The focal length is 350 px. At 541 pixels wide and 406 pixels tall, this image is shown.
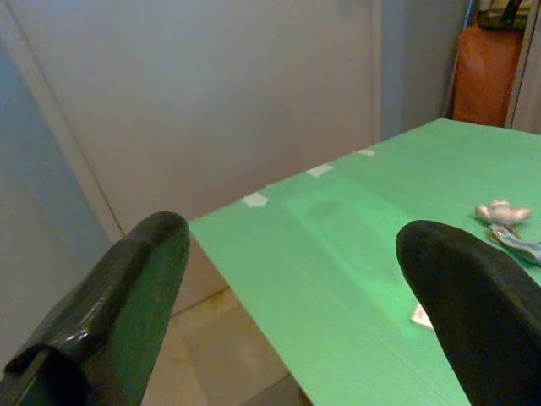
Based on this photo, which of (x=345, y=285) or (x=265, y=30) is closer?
(x=345, y=285)

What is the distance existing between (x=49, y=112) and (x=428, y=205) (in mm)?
742

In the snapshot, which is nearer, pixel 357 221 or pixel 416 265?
pixel 416 265

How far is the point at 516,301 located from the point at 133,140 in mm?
858

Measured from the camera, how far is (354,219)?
47.1 centimetres

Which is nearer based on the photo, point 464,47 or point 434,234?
point 434,234

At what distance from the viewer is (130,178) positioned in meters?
0.846

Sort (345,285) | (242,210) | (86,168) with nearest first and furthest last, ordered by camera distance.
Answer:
(345,285), (242,210), (86,168)

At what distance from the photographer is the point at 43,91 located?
0.694m

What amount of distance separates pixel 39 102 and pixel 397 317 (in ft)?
2.508

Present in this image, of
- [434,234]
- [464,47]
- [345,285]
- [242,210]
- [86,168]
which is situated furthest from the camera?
[464,47]

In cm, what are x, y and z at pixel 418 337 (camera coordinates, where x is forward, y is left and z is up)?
(29.8, -12.4, -11.7)

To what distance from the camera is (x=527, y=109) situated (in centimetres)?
92.6

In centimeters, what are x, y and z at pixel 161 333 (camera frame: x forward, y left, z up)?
(8.1, 2.7, -3.1)

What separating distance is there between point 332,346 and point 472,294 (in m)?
0.259

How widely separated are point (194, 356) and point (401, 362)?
78.3cm

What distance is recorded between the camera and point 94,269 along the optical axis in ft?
0.226

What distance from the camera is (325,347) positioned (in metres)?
0.307

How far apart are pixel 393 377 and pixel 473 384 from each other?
22.7cm

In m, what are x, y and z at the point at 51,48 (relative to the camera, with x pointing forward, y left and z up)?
(0.673, 0.434, 0.298)

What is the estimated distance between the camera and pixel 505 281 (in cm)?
6.6

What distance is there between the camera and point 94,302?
60mm

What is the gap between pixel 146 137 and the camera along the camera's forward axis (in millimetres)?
826
